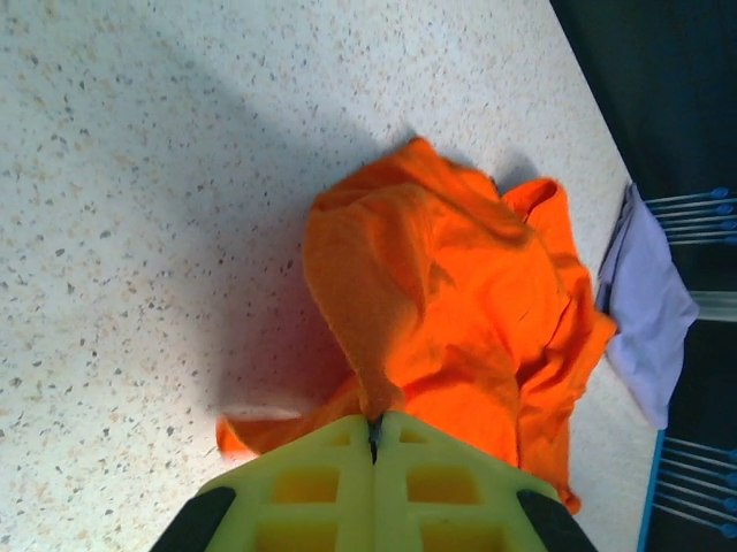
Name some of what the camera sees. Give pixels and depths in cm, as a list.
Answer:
- orange t-shirt [461,299]: 31.3 cm

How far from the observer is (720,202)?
62.4cm

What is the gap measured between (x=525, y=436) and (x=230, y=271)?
11.56 inches

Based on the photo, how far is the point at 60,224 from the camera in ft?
0.60

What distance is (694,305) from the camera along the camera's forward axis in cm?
73.7

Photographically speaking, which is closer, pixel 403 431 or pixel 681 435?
pixel 403 431

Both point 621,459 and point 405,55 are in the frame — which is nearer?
point 405,55

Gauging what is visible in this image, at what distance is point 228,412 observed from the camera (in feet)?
0.76

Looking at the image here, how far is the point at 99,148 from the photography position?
0.634 ft

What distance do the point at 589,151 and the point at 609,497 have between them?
17.39 inches

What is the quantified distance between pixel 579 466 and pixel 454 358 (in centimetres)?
31.4

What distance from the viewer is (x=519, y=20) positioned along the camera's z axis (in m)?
0.43

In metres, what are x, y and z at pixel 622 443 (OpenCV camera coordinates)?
(0.347, 0.229, 0.605)

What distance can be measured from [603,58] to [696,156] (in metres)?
0.19

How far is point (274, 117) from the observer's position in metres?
0.25

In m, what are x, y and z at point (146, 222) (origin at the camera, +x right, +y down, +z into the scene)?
(-0.103, -0.025, 0.206)

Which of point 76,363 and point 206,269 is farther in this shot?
point 206,269

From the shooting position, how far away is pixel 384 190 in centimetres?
25.3
